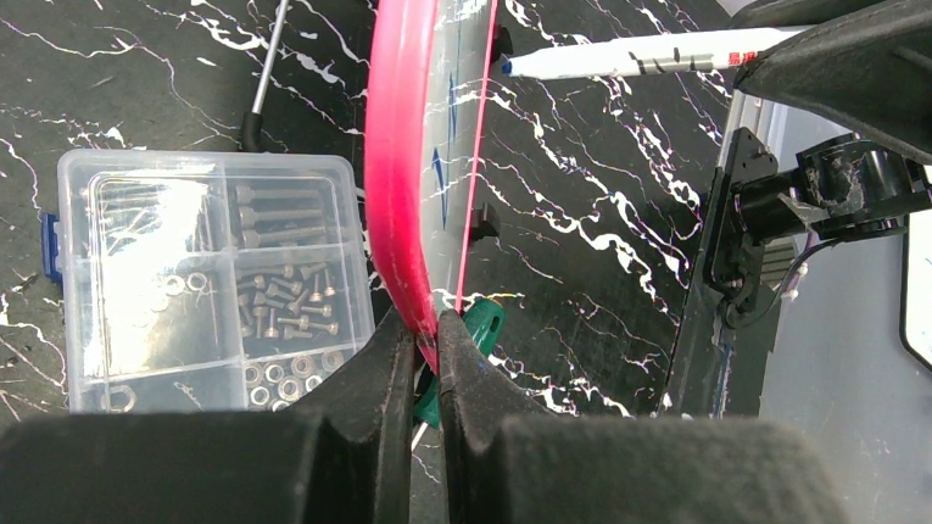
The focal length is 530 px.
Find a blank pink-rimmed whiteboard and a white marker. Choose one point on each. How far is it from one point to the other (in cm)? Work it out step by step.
Blank pink-rimmed whiteboard: pixel (408, 116), depth ≈ 8.3 cm
White marker: pixel (698, 51), depth ≈ 14.0 cm
Offset in the image plane ≈ 8.2 cm
Depth offset = 14.0 - 8.3 = 5.7 cm
Total distance = sqrt(offset in the image plane^2 + depth offset^2) = sqrt(8.2^2 + 5.7^2) = 10.0 cm
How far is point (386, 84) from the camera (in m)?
0.08
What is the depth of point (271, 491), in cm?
3.1
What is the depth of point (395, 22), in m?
0.08
